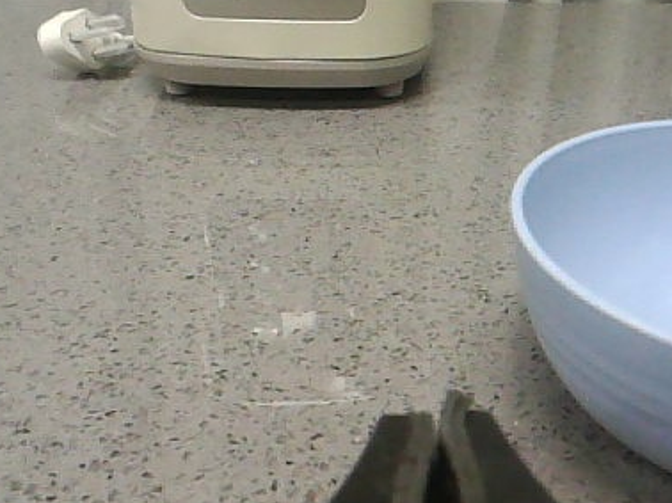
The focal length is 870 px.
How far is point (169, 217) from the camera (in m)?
0.32
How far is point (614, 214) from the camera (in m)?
0.26
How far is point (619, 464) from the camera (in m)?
0.21
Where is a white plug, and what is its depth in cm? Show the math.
Pixel: (82, 39)
Edge pixels: (86, 9), (86, 71)
Size in the image = 71 - 9 = 62 px
Physical size ≈ 3.3 cm
Distance = focal length × physical size / size in the image = 870 × 3.3 / 62 = 46.3 cm
